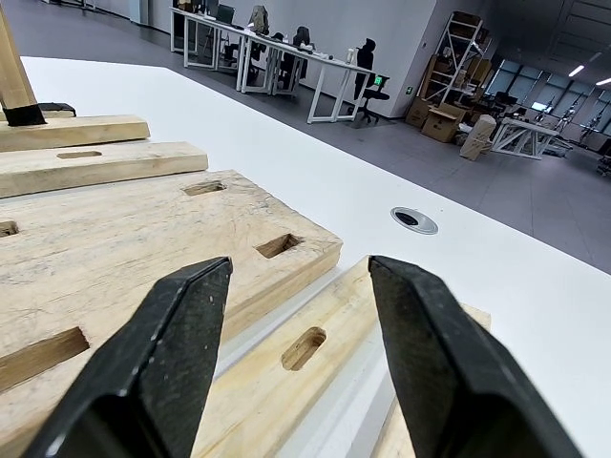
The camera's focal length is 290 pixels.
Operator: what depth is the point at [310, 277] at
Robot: Maybe 20.6 centimetres.
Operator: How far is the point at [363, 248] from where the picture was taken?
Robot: Somewhere near 27.4 centimetres.
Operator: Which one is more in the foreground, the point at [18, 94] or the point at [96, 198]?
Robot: the point at [96, 198]
